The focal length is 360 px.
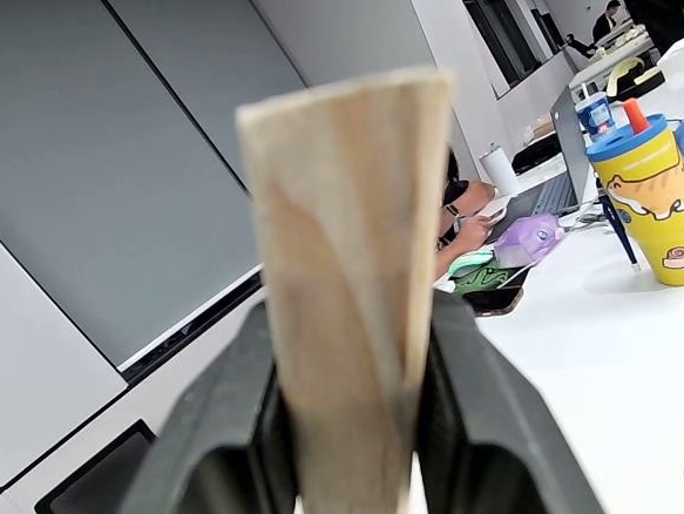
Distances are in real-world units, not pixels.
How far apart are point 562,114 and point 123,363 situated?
5.821ft

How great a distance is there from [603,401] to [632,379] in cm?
4.0

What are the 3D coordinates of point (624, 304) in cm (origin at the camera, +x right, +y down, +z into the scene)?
(38.6, 6.5, 47.8)

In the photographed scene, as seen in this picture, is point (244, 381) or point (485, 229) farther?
point (485, 229)

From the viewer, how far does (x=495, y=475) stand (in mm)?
51

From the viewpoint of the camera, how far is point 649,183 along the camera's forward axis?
16.07 inches

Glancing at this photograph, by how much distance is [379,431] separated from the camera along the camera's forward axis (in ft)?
0.21

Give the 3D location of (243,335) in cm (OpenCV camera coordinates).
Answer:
(-1.9, 1.5, 6.9)

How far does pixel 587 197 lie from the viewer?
33.05 inches

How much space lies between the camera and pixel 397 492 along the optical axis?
6.9 centimetres

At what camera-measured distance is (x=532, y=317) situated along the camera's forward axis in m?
0.58

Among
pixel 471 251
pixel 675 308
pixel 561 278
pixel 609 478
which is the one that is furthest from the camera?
pixel 471 251

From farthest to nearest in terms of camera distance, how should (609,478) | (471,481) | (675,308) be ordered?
(675,308) > (609,478) > (471,481)

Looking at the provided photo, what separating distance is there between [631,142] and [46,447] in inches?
66.96

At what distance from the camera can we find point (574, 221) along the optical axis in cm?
77.8

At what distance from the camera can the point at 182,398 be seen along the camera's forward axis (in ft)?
0.19

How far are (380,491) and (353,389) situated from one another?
0.03m

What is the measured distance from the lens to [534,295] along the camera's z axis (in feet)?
2.08

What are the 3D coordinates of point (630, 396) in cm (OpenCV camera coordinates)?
(29.9, 14.4, 35.6)

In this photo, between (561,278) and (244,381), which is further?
(561,278)

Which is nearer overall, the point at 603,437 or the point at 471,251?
the point at 603,437

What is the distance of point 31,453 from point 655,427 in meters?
1.61

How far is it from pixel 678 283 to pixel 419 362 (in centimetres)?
56.3
